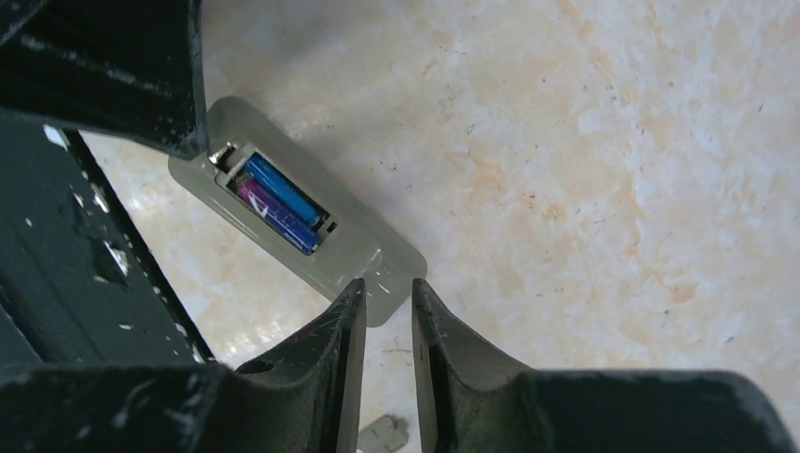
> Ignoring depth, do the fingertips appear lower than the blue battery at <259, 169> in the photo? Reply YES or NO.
YES
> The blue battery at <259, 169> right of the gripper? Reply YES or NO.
NO
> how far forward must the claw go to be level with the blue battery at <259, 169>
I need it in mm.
Around 61 millimeters
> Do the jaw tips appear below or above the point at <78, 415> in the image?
Above
